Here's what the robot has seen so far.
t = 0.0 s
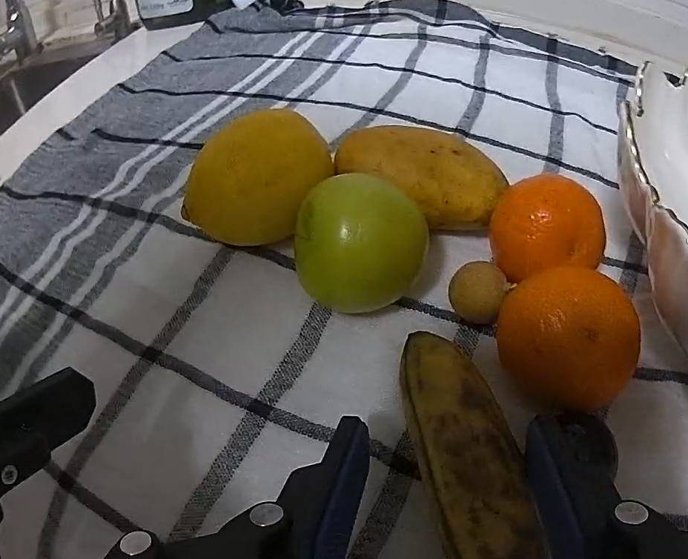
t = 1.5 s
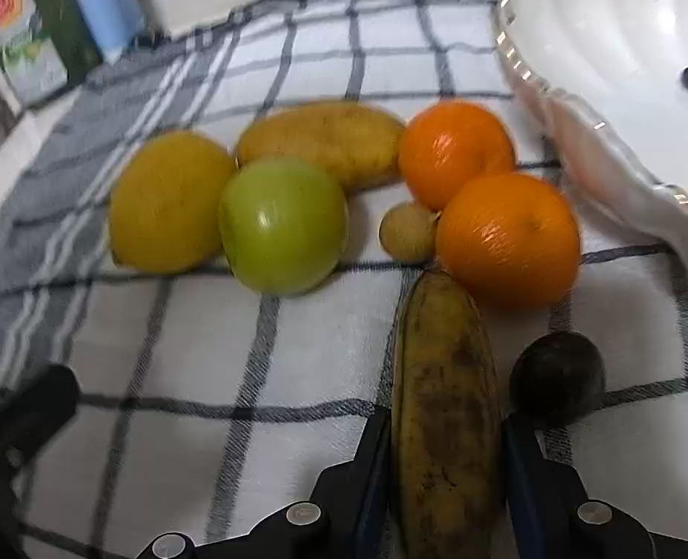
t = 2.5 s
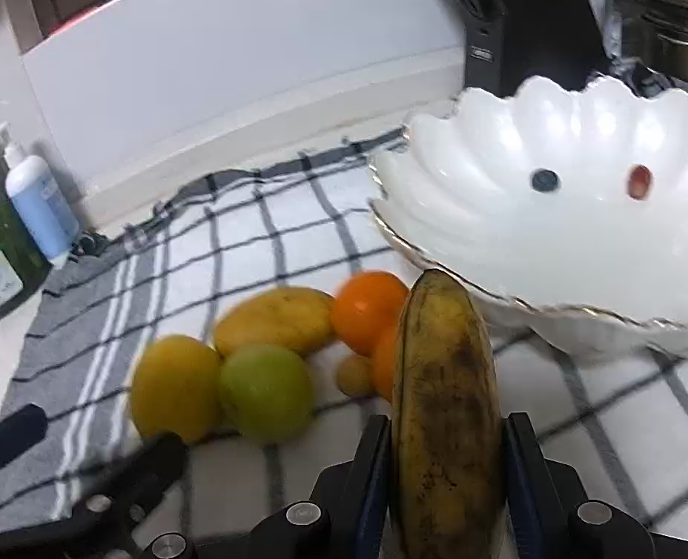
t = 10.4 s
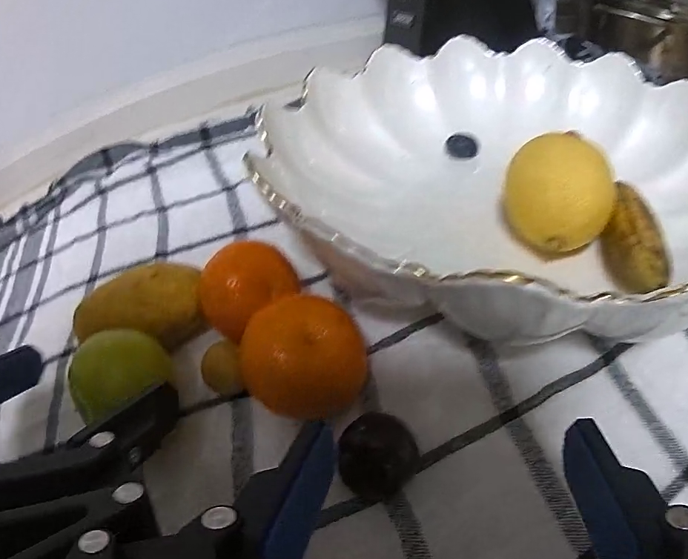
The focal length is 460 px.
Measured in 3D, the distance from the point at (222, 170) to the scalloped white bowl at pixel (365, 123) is 123 mm.
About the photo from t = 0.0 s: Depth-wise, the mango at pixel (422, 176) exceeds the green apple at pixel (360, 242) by 29 mm.
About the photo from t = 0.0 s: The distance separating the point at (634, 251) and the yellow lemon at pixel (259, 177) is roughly 166 mm.
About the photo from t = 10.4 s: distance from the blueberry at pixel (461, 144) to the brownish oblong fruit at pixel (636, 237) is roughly 147 mm
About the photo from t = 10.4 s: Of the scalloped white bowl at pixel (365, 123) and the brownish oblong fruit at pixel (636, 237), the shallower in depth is the brownish oblong fruit.
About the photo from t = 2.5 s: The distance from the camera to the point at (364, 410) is 226 mm.
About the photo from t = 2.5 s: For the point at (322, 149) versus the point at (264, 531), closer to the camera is the point at (264, 531).
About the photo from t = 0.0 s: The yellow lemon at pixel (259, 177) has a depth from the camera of 164 mm.
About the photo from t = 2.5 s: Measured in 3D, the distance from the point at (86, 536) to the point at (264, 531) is 61 mm.
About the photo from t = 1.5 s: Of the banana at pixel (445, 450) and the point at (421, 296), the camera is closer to the banana at pixel (445, 450).
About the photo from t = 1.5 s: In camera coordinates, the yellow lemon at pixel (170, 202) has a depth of 163 mm.
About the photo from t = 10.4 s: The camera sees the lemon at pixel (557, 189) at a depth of 181 mm.
